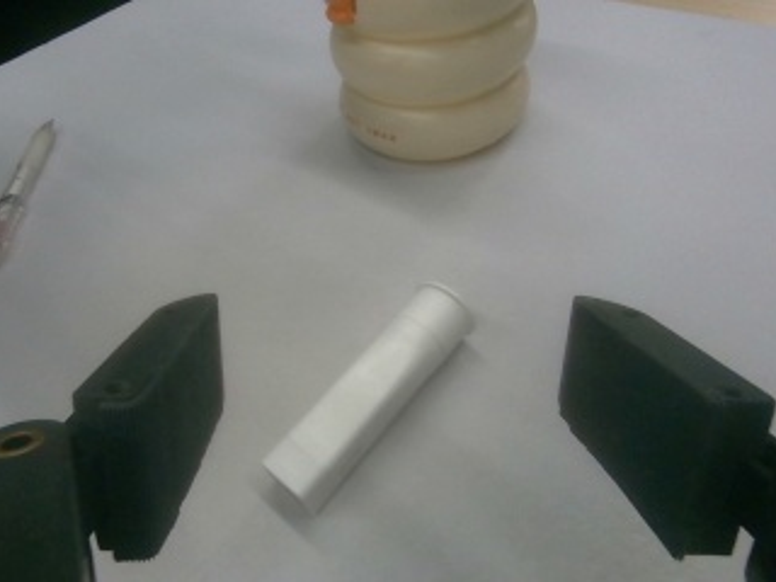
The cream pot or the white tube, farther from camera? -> the cream pot
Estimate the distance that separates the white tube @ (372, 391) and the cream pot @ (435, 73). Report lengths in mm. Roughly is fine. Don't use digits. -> one hundred forty-eight millimetres
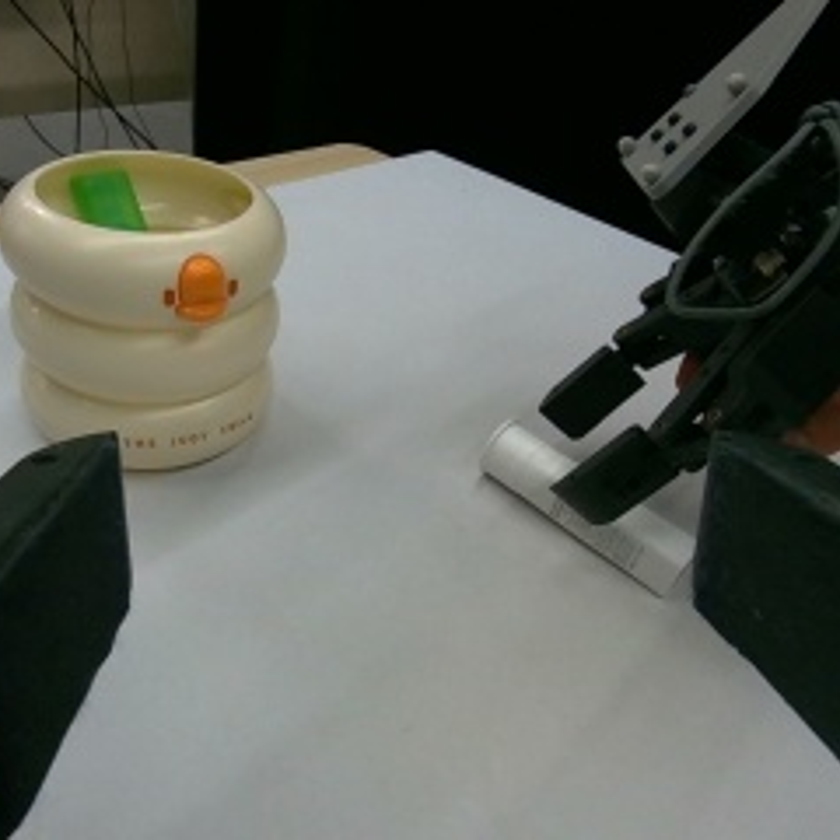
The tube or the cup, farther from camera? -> the tube
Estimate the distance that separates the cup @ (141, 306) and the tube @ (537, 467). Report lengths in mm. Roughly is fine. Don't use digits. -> one hundred sixty-three millimetres
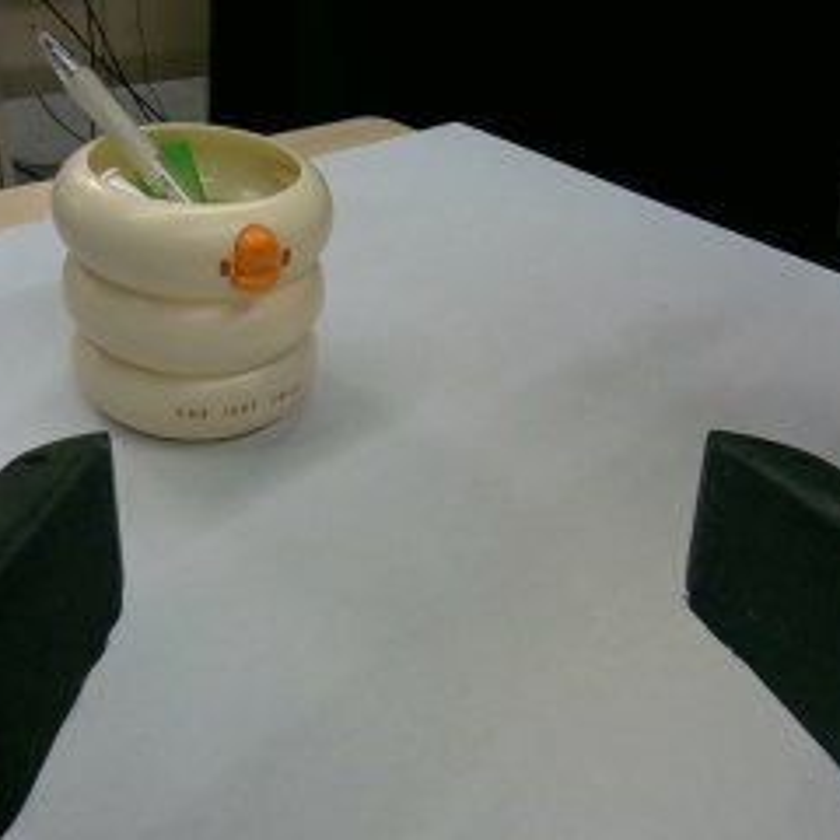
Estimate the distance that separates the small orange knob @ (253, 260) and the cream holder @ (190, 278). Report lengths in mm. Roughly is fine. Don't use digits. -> twenty-two millimetres
